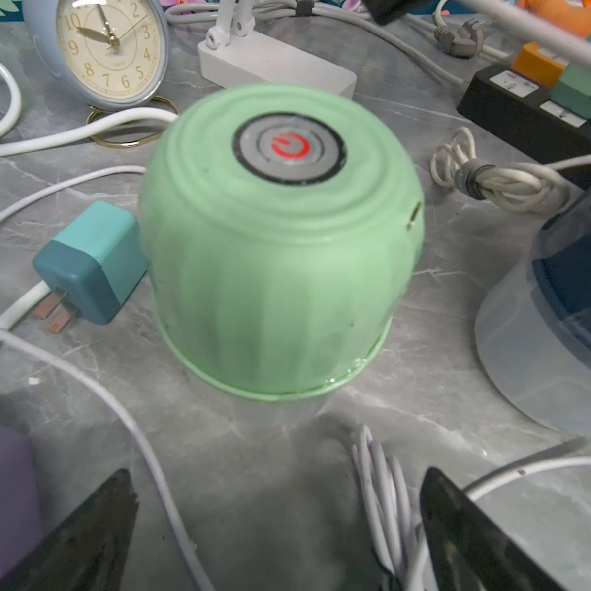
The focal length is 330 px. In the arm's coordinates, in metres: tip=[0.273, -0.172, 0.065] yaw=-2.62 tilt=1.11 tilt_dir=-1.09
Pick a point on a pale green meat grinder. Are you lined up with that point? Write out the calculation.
Pale green meat grinder: at (276, 245)
Where the gripper would land if lowered straight down: (273, 508)
Offset right in the picture ≈ -0.005 m
Offset up in the picture ≈ 0.035 m
Picture right, in the arm's axes = (cos(yaw), sin(yaw)) = (cos(-2.62), sin(-2.62)) = (-0.867, -0.498)
Picture up, in the arm's axes = (-sin(yaw), cos(yaw)) = (0.498, -0.867)
Move = offset right · picture right + offset up · picture up = -0.005 · (-0.867, -0.498) + 0.035 · (0.498, -0.867) = (0.022, -0.028) m
New position = tip + move = (0.273, -0.172) + (0.022, -0.028) = (0.295, -0.200) m
Distance to move = √(0.022² + (-0.028)²) = 0.036 m
Lined up (within 0.02 m)? 0.036 ≥ 0.02, so no
